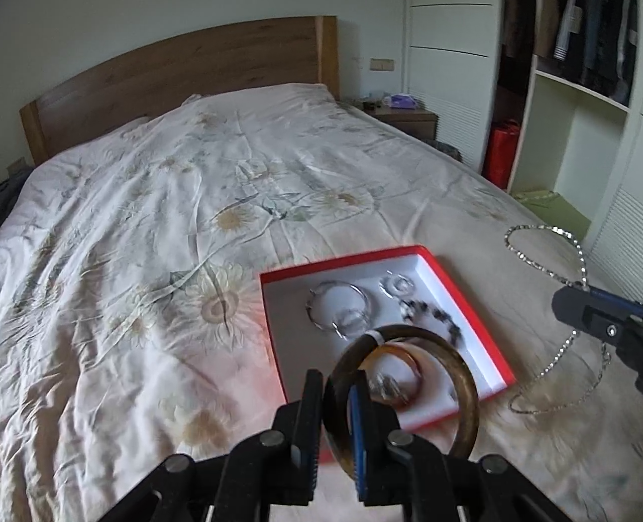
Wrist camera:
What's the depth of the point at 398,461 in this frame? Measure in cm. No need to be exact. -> 7 centimetres
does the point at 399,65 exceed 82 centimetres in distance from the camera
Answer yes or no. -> yes
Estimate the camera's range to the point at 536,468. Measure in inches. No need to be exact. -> 7 inches
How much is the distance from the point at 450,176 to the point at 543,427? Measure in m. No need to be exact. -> 0.52 metres
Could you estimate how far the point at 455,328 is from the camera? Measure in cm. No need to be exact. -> 32 centimetres
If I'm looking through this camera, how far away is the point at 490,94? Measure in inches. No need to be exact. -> 47 inches
